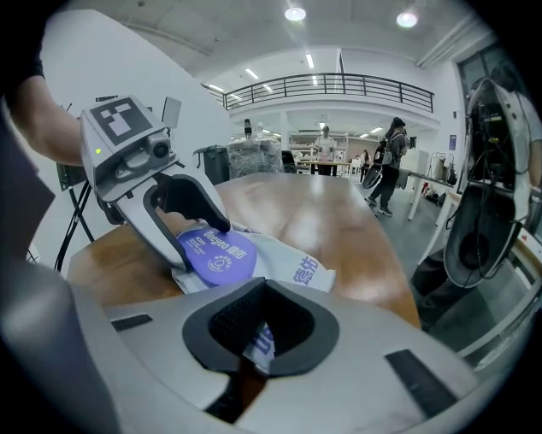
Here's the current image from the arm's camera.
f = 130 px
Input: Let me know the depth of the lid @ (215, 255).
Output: 12.7 centimetres
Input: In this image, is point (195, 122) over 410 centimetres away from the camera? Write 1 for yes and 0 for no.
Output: 0
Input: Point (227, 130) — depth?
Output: 283.4 centimetres
